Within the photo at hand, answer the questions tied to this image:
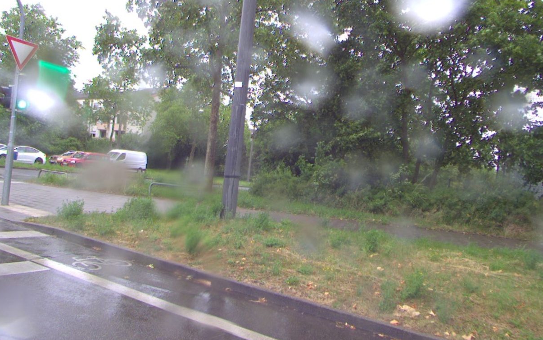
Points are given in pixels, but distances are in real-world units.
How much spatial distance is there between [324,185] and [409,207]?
414 centimetres

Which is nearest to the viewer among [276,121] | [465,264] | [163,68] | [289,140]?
[465,264]

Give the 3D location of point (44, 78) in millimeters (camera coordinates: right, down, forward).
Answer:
(-20564, -7954, 39477)

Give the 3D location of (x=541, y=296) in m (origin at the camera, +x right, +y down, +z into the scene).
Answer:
(3.66, 1.65, 6.18)

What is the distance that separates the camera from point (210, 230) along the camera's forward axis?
8.71 metres

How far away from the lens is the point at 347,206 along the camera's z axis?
16.6 meters

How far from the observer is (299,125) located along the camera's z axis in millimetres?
31688

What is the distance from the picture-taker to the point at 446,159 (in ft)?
58.0

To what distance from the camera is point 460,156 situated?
683 inches

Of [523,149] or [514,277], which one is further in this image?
[523,149]

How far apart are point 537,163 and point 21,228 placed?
14.4m

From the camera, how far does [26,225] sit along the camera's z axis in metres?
8.68

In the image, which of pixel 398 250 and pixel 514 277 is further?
pixel 398 250

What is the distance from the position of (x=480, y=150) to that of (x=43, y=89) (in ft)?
123

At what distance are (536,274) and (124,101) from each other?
46.6m

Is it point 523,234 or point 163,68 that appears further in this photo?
point 163,68

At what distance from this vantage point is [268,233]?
8914 millimetres

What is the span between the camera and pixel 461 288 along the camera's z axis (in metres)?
6.26

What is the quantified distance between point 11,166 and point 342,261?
24.7 m

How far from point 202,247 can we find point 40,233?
316 centimetres

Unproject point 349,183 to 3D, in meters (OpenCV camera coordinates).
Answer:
(3.43, 0.57, 19.99)

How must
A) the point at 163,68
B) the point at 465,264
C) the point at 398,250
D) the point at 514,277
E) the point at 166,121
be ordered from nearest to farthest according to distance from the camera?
the point at 514,277 < the point at 465,264 < the point at 398,250 < the point at 163,68 < the point at 166,121

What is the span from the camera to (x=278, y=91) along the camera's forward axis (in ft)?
103
